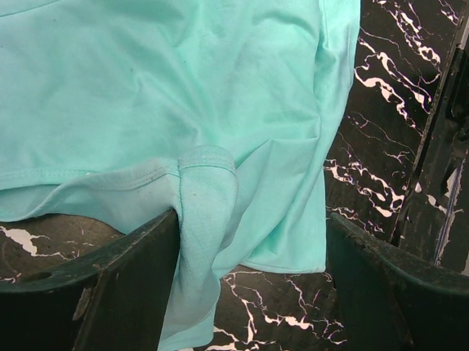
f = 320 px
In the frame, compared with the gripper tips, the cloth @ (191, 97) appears higher.
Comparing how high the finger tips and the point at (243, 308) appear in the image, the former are higher.
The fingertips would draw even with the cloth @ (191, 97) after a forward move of 7.0 inches.
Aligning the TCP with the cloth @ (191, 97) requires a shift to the left.
